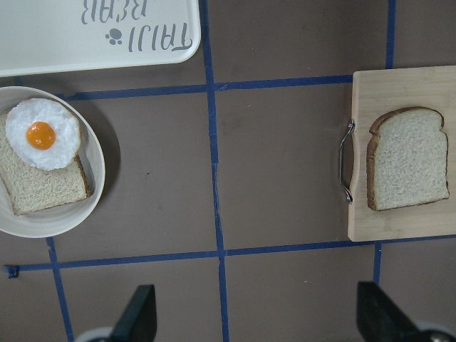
Question: Check whether the plate @ 53,221 sits less than 0.8 m away from the jaw tips. Answer yes or no.
Answer: Yes

Question: Shift needed to aim at the bread @ 407,146, excluding any forward motion? Reply in plain English.
Answer: Lining up the fingers on the bread @ 407,146 means moving them 0.220 m to the right and 0.063 m up.

Question: Estimate the straight-line distance from the gripper tips to the fried egg @ 43,135. Reply in plain English.
Answer: Distance from the fingertips to the fried egg @ 43,135: 0.355 m.

